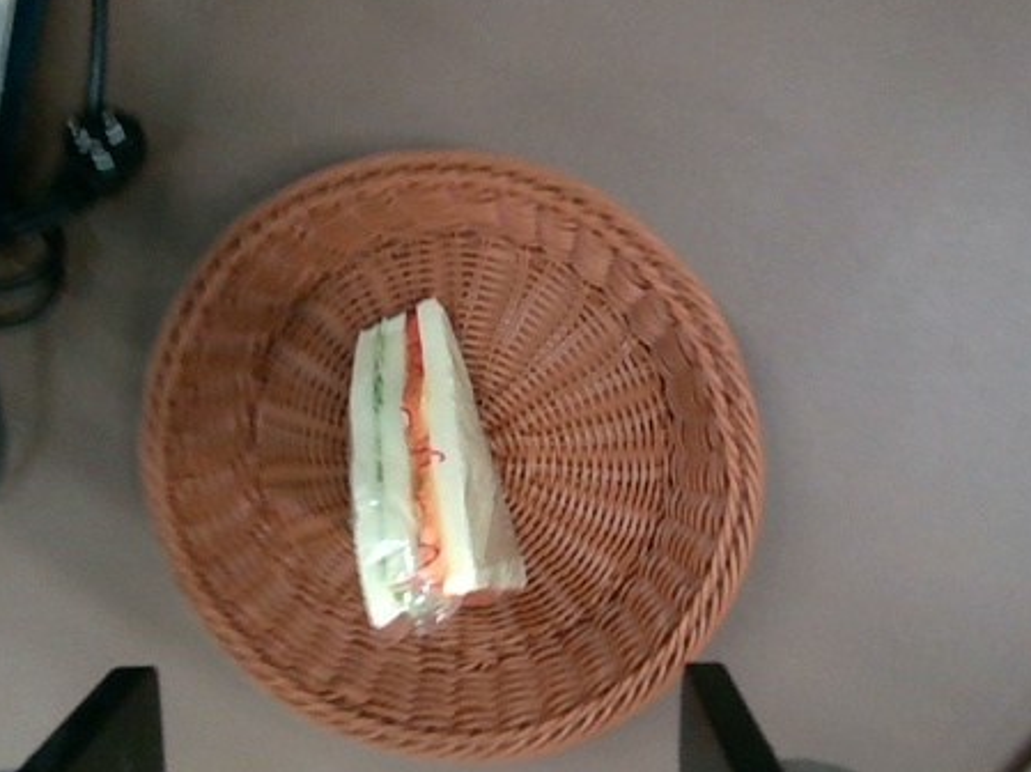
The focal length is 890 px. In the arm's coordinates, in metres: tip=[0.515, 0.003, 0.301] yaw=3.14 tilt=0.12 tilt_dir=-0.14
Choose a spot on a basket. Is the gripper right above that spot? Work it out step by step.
Basket: pixel (621, 442)
Where the gripper would land: (577, 405)
Offset right in the picture ≈ 0.021 m
Offset up in the picture ≈ -0.019 m
Picture right, in the arm's axes = (cos(yaw), sin(yaw)) = (cos(3.14), sin(3.14)) = (-1.000, 0.002)
Picture up, in the arm's axes = (-sin(yaw), cos(yaw)) = (-0.002, -1.000)
Move = offset right × picture right + offset up × picture up = 0.021 × (-1.000, 0.002) + (-0.019) × (-0.002, -1.000) = (-0.021, 0.019) m
New position = tip + move = (0.515, 0.003) + (-0.021, 0.019) = (0.494, 0.022) m
Distance to move = √((-0.021)² + 0.019²) = 0.028 m
Lined up (within 0.02 m)? 0.028 ≥ 0.02, so no
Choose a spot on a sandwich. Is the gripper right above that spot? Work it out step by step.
Sandwich: pixel (425, 476)
Where the gripper would land: (577, 405)
Offset right in the picture ≈ -0.057 m
Offset up in the picture ≈ -0.017 m
Picture right, in the arm's axes = (cos(yaw), sin(yaw)) = (cos(3.14), sin(3.14)) = (-1.000, 0.002)
Picture up, in the arm's axes = (-sin(yaw), cos(yaw)) = (-0.002, -1.000)
Move = offset right × picture right + offset up × picture up = -0.057 × (-1.000, 0.002) + (-0.017) × (-0.002, -1.000) = (0.057, 0.017) m
New position = tip + move = (0.515, 0.003) + (0.057, 0.017) = (0.572, 0.020) m
Distance to move = √(0.057² + 0.017²) = 0.059 m
Lined up (within 0.02 m)? 0.059 ≥ 0.02, so no
